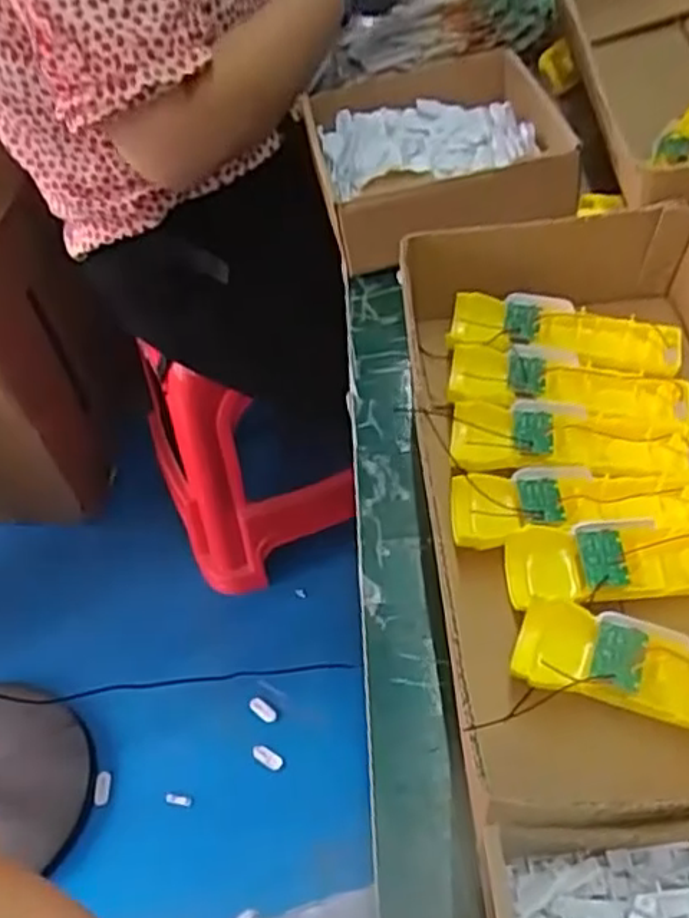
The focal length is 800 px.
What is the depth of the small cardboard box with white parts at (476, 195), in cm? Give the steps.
Edge pixels: (324, 193), (570, 126)
Real size: about 23.7 cm
Apparent size = sqrt((570 - 324)^2 + (193 - 126)^2) = 255 px
Distance = focal length * real size / apparent size = 800 * 23.7 / 255 = 74.4 cm
